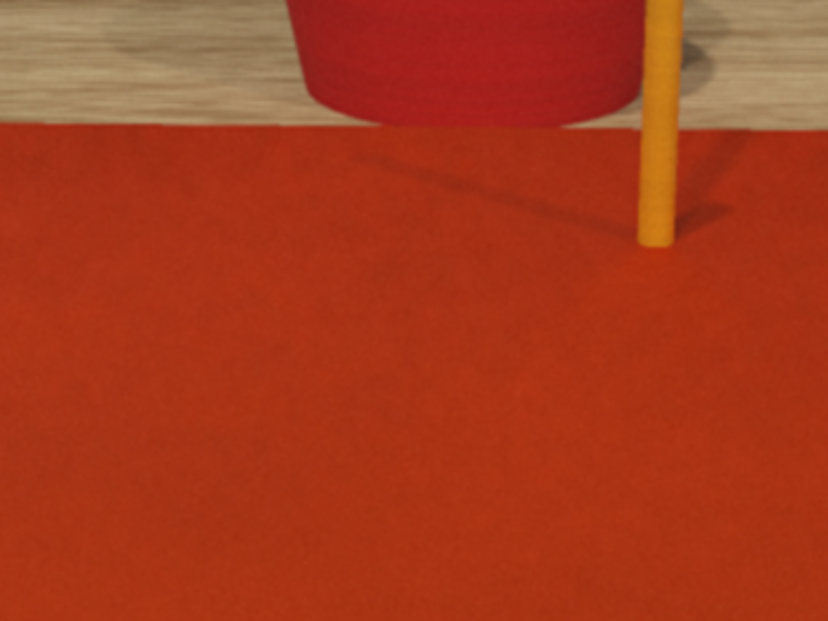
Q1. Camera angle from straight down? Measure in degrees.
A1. 68

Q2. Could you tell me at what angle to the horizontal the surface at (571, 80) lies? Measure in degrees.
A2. 79

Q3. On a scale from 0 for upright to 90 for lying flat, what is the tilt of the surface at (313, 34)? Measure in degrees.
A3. 11

